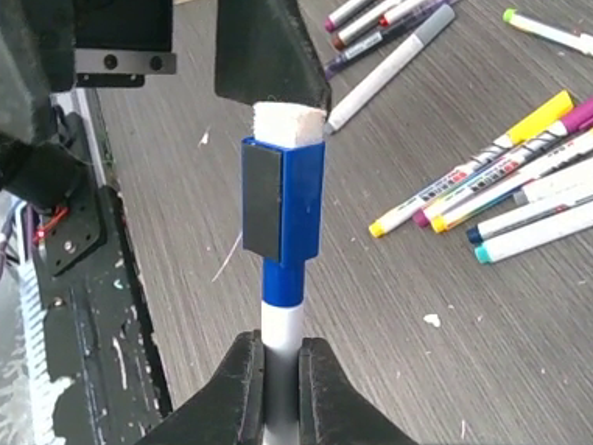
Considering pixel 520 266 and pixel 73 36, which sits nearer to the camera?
pixel 73 36

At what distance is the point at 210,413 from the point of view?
0.303ft

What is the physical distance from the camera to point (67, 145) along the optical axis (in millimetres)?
641

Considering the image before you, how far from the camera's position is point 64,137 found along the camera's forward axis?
0.652m

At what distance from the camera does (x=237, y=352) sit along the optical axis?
127 mm

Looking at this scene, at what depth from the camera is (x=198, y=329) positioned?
447 mm

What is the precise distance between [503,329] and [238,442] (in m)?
0.277

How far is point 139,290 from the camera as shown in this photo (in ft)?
1.682

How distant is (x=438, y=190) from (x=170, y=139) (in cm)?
28.5

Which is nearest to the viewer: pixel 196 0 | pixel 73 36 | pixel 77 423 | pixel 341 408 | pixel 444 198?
pixel 341 408

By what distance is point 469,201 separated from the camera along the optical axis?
0.364m

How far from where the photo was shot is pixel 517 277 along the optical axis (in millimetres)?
337

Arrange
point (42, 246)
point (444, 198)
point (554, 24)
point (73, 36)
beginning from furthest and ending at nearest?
point (42, 246) > point (554, 24) > point (444, 198) > point (73, 36)

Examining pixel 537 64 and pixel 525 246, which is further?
pixel 537 64

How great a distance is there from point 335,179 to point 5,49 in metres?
0.299

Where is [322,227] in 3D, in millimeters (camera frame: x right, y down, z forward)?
(18, 4, 427)

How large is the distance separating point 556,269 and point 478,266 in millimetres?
43

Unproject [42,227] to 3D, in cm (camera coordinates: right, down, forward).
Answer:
(-24.9, 0.6, 59.9)

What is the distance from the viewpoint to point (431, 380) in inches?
13.19

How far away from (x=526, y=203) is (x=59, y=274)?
41.6 cm

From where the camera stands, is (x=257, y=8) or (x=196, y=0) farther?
(x=196, y=0)

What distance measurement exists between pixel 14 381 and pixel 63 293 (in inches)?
3.50

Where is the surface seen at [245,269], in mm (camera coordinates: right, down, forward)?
(-38, 35, 448)
